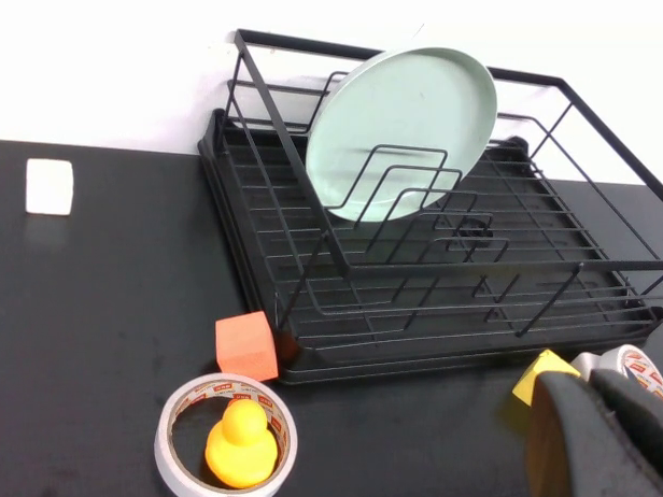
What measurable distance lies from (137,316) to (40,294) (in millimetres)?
72

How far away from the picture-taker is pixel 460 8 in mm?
696

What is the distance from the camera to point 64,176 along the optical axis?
541mm

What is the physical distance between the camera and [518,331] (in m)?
0.626

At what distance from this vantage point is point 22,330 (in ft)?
1.529

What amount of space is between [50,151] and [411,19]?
1.260 feet

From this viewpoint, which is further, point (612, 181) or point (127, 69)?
point (612, 181)

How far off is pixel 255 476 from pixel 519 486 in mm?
222

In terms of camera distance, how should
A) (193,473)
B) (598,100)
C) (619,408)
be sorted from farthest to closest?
(598,100) → (193,473) → (619,408)

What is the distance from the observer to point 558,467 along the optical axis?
95 mm

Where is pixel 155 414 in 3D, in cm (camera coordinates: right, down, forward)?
(-12.2, 11.6, 45.3)

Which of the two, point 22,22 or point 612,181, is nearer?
point 22,22

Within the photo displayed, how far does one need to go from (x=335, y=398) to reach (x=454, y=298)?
0.199 m

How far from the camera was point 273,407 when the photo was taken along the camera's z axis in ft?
1.543

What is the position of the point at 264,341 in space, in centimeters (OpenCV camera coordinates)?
(-5.0, 6.9, 48.2)

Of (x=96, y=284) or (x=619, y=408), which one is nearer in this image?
(x=619, y=408)

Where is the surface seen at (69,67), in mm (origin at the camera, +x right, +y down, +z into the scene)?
(-239, -166, 600)

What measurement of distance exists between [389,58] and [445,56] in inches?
2.35

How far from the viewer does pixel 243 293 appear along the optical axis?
56.4 cm

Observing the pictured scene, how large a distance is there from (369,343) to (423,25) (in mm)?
358

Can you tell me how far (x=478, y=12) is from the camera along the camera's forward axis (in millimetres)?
708

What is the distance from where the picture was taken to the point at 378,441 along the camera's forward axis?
0.501 m

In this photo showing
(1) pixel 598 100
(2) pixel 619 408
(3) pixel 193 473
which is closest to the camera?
(2) pixel 619 408
